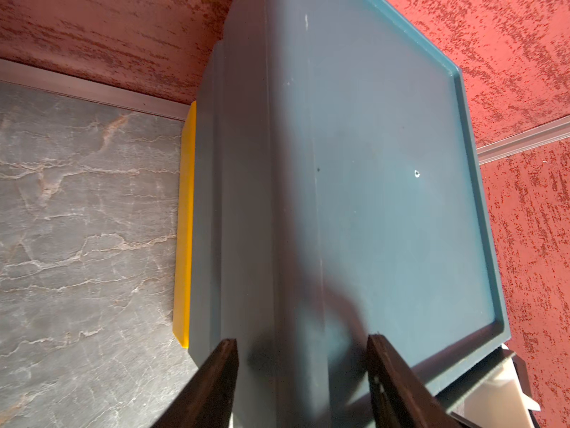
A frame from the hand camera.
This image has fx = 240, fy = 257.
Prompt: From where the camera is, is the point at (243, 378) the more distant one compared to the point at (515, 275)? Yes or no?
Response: no

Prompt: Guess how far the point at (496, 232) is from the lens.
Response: about 0.552 m

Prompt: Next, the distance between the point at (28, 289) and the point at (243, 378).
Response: about 0.224 m

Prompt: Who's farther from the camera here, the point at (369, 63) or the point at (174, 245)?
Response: the point at (174, 245)

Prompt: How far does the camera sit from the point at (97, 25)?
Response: about 0.218 m

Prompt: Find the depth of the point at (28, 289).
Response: about 0.212 m

